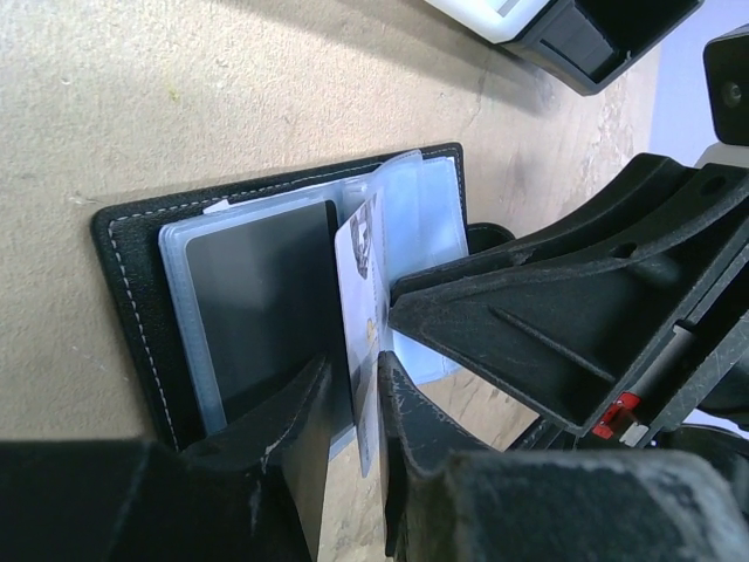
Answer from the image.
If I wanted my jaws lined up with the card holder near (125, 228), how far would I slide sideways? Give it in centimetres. 5.0 left
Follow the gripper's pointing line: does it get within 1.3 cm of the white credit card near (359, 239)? No
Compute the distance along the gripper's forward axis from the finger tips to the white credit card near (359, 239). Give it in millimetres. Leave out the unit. 28
